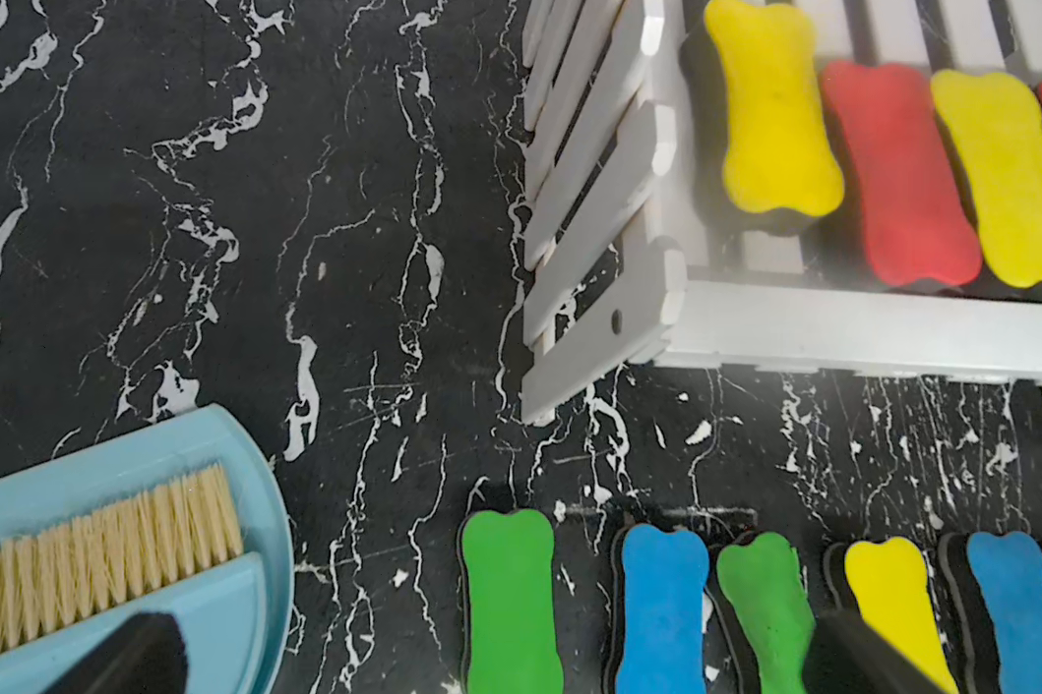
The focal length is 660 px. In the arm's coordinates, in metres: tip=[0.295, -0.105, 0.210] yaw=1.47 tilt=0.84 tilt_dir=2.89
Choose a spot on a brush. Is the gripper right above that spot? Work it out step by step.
Brush: pixel (64, 597)
Where the gripper would land: (421, 578)
Gap right in the picture ≈ -0.136 m
Gap up in the picture ≈ -0.004 m
Picture right, in the arm's axes = (cos(yaw), sin(yaw)) = (cos(1.47), sin(1.47)) = (0.101, 0.995)
Picture up, in the arm's axes = (-sin(yaw), cos(yaw)) = (-0.995, 0.101)
Move = gap right × picture right + gap up × picture up = -0.136 × (0.101, 0.995) + (-0.004) × (-0.995, 0.101) = (-0.010, -0.136) m
New position = tip + move = (0.295, -0.105) + (-0.010, -0.136) = (0.285, -0.241) m
Length of the move = √((-0.010)² + (-0.136)²) = 0.136 m
Lined up (within 0.02 m)? 0.136 ≥ 0.02, so no
